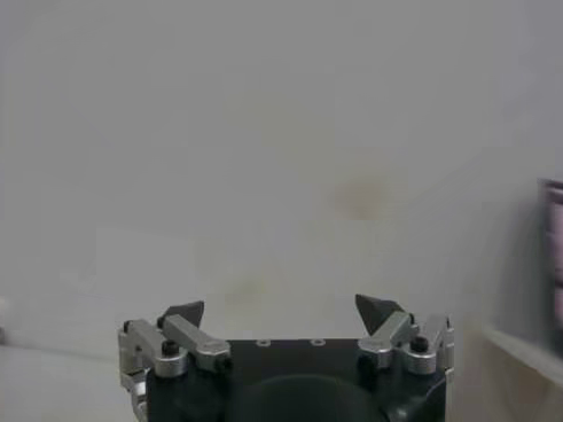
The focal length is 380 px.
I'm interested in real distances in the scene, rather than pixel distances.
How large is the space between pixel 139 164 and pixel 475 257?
57.2cm

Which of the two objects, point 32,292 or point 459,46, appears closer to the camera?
point 32,292

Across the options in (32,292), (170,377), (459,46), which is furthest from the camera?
(459,46)

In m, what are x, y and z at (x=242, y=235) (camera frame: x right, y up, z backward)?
(-0.063, -0.039, -0.599)

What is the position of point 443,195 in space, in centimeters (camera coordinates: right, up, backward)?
(26.6, 2.5, -63.5)

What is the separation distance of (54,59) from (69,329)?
42.5 cm

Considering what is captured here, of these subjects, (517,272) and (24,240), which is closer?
(24,240)

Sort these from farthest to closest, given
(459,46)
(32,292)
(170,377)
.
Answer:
(459,46) > (32,292) > (170,377)

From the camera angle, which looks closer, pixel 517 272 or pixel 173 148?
pixel 173 148

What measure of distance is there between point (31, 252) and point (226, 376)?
0.56 m

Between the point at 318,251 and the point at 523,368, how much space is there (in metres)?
0.40

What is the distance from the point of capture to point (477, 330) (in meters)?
0.65

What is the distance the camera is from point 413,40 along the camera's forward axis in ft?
2.05

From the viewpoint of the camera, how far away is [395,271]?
62.7cm

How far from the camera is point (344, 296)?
0.62 metres

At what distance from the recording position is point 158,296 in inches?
23.01

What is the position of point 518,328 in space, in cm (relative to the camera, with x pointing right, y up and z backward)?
(40.4, -20.1, -65.4)

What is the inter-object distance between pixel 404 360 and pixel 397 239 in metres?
0.49

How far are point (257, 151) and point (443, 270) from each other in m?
0.36

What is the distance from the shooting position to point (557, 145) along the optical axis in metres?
0.66

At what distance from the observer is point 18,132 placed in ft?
1.87

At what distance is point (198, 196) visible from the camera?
596mm

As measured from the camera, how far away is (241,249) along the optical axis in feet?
1.97
